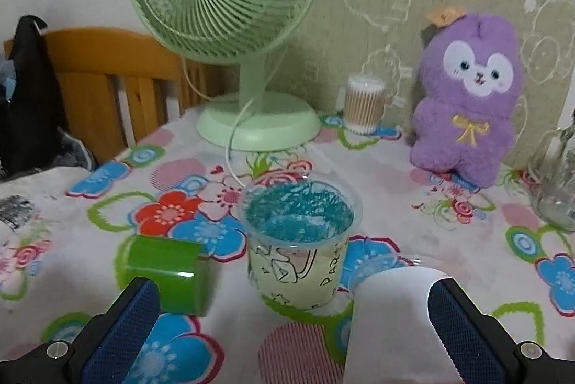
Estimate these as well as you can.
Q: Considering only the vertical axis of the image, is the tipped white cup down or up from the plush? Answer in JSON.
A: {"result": "down"}
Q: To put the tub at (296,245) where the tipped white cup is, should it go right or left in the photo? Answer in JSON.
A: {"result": "right"}
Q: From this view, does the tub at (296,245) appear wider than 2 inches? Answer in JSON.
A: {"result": true}
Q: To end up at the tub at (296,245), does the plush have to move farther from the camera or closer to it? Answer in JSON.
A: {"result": "closer"}
